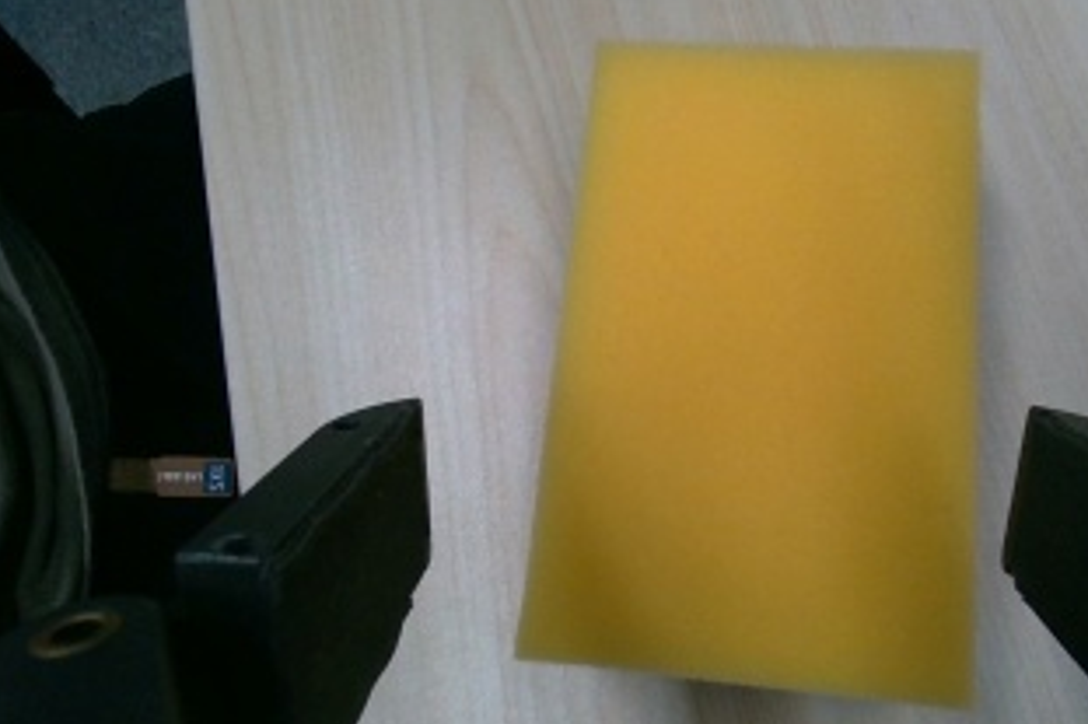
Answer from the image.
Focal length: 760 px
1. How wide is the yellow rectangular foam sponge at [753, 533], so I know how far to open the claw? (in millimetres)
68
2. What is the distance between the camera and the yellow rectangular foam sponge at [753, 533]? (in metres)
0.119
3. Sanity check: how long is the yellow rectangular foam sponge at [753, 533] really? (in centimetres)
10.7
